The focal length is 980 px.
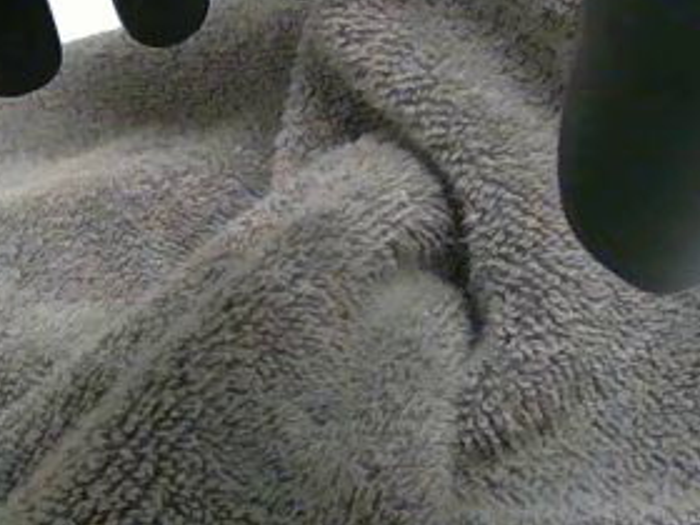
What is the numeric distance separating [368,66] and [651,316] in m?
0.084

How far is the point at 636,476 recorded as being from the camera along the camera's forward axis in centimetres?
17.3

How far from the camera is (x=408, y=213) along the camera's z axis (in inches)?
7.94

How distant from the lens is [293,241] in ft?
0.631

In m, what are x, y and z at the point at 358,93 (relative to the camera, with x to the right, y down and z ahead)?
(0.002, -0.039, 0.228)

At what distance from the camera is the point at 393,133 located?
221 millimetres

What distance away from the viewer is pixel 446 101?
8.55 inches

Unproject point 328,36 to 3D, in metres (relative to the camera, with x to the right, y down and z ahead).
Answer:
(-0.005, -0.056, 0.238)

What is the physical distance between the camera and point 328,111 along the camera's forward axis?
0.240 m

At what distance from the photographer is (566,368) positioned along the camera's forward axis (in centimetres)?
18.8

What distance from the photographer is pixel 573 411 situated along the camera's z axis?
0.186 m

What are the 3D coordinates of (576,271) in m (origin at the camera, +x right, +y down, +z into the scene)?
(0.042, 0.001, 0.195)

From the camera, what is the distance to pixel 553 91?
0.712 ft
